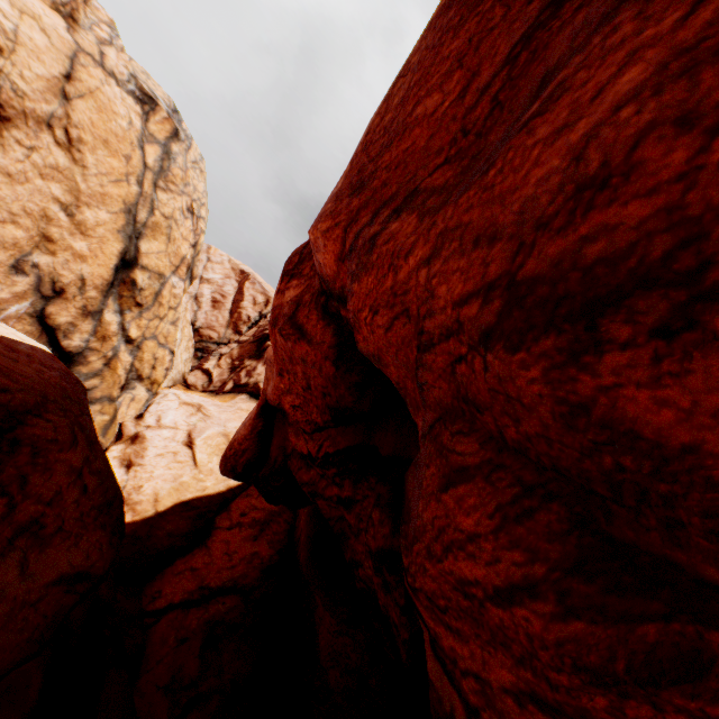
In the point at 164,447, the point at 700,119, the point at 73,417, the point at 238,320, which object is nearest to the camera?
the point at 700,119

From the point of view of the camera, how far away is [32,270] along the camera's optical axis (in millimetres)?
13477

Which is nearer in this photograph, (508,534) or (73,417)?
(508,534)

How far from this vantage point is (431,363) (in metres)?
2.74

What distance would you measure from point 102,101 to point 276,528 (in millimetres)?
19718

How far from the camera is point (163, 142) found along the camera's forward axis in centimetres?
1808

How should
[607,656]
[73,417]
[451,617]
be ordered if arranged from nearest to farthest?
1. [607,656]
2. [451,617]
3. [73,417]

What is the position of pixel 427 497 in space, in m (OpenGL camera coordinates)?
(0.54, -1.10, -2.87)

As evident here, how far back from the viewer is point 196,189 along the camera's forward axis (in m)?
23.8

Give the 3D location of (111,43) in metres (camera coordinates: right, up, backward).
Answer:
(-10.67, 13.62, -15.48)

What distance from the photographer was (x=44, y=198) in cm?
1329

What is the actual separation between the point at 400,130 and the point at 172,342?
21.0 metres

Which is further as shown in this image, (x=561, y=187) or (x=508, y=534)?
(x=508, y=534)

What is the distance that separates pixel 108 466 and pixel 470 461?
4.03 meters

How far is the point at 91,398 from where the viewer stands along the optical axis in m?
16.9

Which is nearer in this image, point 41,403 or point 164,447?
point 41,403

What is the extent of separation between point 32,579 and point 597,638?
4931 millimetres

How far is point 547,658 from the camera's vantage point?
1.82 m

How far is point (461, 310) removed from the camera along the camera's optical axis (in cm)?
214

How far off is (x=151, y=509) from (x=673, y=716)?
19.2m

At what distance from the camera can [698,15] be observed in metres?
1.46

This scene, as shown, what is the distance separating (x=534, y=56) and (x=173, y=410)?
70.8ft

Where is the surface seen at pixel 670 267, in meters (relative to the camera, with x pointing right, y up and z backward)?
(1.09, 0.32, -1.26)
